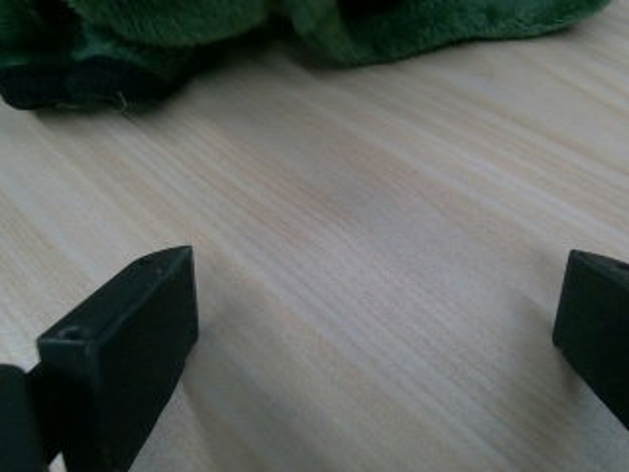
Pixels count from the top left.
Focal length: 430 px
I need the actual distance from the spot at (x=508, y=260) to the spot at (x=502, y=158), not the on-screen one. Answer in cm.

3.4 cm

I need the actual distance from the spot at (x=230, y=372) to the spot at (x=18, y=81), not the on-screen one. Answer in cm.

10.4 cm

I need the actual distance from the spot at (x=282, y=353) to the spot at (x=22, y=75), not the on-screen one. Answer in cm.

10.9 cm

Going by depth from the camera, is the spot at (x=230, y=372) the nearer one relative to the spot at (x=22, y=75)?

yes

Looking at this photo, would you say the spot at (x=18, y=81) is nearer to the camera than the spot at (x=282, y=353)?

no

